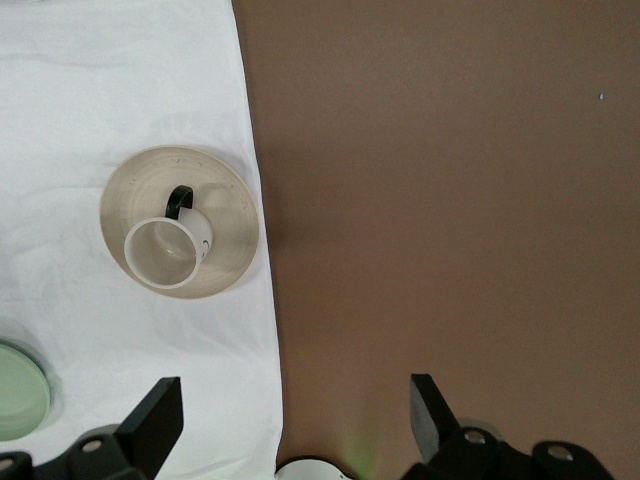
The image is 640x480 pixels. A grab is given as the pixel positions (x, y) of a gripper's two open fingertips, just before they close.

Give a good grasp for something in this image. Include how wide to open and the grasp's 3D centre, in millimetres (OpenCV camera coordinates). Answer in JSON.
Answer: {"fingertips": [[118, 236], [162, 231]], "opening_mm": 59, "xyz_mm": [-241, -10, 509]}

